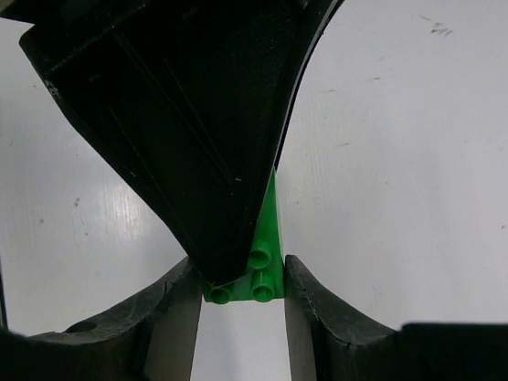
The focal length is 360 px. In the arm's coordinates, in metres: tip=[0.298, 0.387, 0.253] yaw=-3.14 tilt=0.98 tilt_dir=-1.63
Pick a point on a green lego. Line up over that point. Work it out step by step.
Green lego: at (261, 282)
Spot straight below the gripper: (243, 261)
Offset right in the picture ≈ 0.006 m
Offset up in the picture ≈ -0.007 m
Picture right, in the arm's axes = (cos(yaw), sin(yaw)) = (cos(-3.14), sin(-3.14)) = (-1.000, -0.002)
Picture up, in the arm's axes = (-sin(yaw), cos(yaw)) = (0.002, -1.000)
Move = offset right × picture right + offset up × picture up = 0.006 × (-1.000, -0.002) + (-0.007) × (0.002, -1.000) = (-0.006, 0.007) m
New position = tip + move = (0.298, 0.387) + (-0.006, 0.007) = (0.292, 0.394) m
Distance to move = √((-0.006)² + 0.007²) = 0.009 m
Lined up before moving (within 0.02 m)? 0.009 < 0.02, so yes
